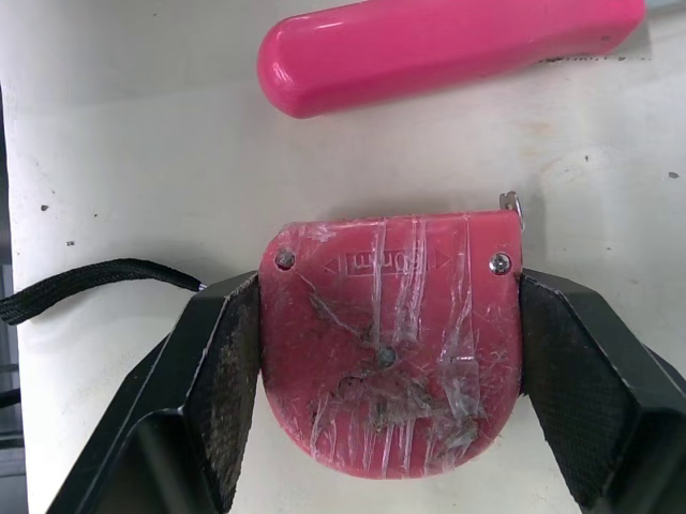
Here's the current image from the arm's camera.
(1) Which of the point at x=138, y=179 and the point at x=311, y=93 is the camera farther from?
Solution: the point at x=138, y=179
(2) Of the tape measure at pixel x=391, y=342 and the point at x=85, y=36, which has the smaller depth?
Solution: the tape measure at pixel x=391, y=342
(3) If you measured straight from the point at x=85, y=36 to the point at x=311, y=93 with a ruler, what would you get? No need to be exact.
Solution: 0.07 metres
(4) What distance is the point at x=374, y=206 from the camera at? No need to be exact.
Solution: 0.11 metres
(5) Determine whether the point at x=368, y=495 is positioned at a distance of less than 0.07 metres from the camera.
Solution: no
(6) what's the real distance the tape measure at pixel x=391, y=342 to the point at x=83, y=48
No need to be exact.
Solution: 0.12 metres
